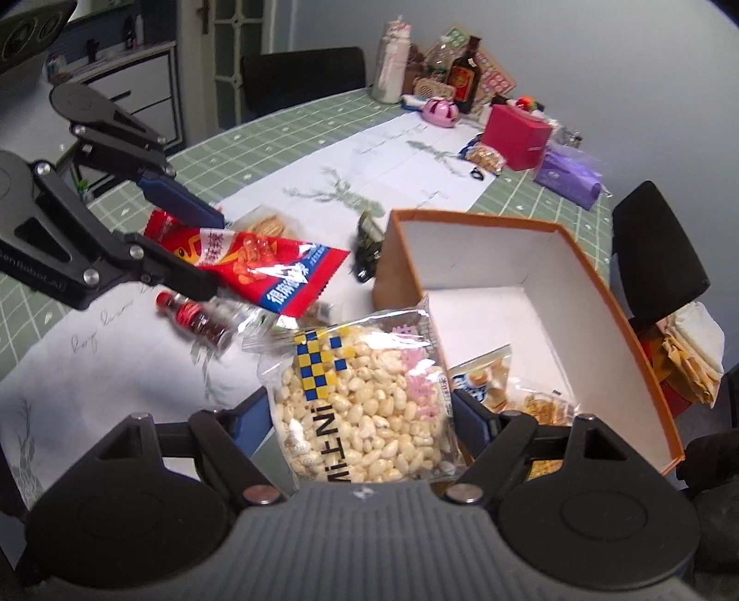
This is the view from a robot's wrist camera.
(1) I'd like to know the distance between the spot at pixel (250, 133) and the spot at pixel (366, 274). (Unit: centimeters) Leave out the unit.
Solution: 44.8
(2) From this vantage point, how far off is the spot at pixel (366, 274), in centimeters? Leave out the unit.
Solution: 39.6
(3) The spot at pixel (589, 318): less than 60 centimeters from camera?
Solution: Yes.
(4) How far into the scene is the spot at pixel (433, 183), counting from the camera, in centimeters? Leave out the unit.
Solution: 56.1
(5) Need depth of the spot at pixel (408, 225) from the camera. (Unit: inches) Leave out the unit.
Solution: 12.4
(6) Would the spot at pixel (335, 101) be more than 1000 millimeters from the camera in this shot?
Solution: No.
